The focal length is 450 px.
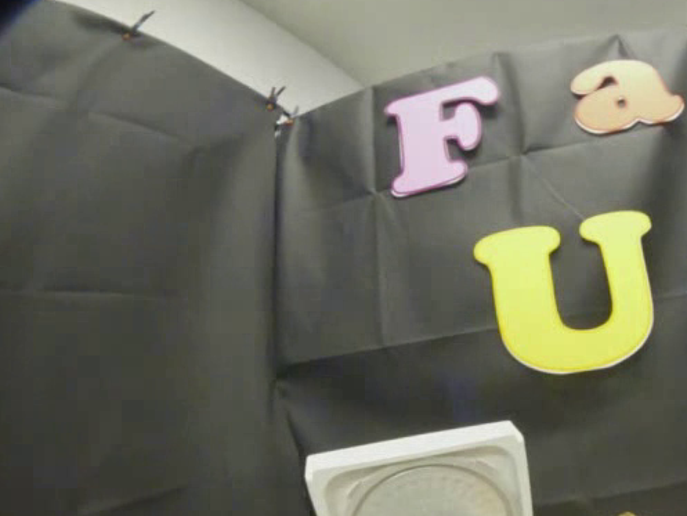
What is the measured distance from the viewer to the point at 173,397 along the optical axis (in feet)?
2.726

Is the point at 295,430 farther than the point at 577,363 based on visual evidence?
Yes

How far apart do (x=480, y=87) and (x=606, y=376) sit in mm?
873

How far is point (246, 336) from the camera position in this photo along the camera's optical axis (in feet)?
3.384

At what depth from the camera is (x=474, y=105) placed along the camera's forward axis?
3.473 feet

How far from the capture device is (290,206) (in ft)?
4.054

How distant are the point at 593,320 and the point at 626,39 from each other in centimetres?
87.6

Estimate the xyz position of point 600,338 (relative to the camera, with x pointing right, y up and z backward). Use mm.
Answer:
(474, -161, -705)

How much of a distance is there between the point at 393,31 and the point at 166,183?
205.7cm

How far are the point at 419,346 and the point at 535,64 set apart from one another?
875 mm

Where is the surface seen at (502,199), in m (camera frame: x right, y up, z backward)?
(0.335, 0.152, -0.919)

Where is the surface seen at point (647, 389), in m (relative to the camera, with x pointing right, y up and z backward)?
(0.549, -0.264, -0.631)

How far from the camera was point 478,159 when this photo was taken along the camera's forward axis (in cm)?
99.1

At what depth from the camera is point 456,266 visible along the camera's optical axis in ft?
3.023

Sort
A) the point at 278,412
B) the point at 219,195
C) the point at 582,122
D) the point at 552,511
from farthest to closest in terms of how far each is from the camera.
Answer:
the point at 219,195 → the point at 278,412 → the point at 582,122 → the point at 552,511

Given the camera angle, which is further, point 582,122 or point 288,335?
point 288,335

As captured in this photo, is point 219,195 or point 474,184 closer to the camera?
point 474,184

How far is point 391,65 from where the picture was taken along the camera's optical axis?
2.749 meters

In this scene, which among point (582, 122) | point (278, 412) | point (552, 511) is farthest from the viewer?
point (278, 412)

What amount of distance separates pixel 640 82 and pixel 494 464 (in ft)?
3.298

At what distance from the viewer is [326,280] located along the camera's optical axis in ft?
3.565

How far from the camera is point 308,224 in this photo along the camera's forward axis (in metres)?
1.179

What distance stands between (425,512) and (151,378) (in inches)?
24.54
